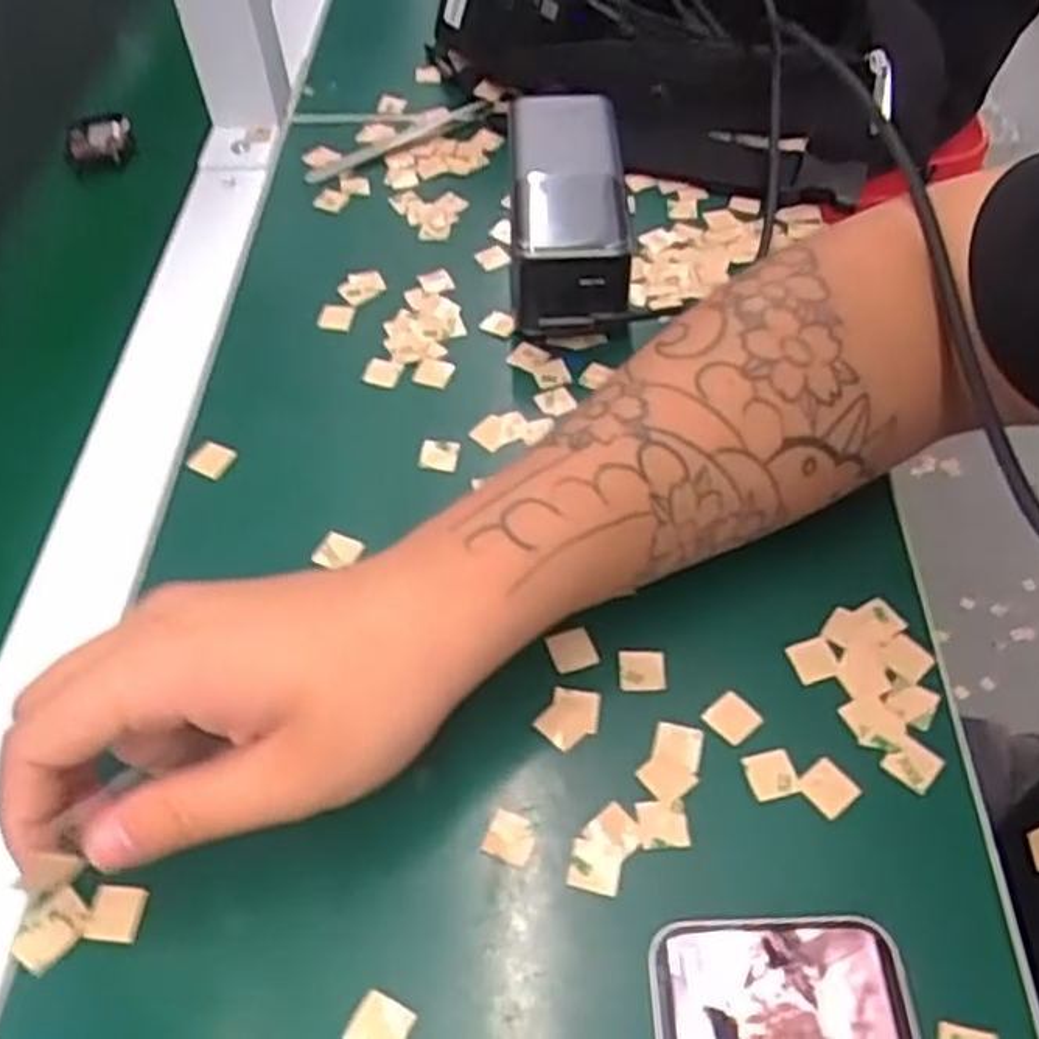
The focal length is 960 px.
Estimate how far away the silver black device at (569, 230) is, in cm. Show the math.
Opposite edges: (561, 96), (569, 335)
Real size ~ 11.5 cm
Size in the image = sqrt((569 - 561)**2 + (335 - 96)**2) = 239 px
Depth = focal length * real size / size in the image = 960 * 11.5 / 239 = 46.2 cm
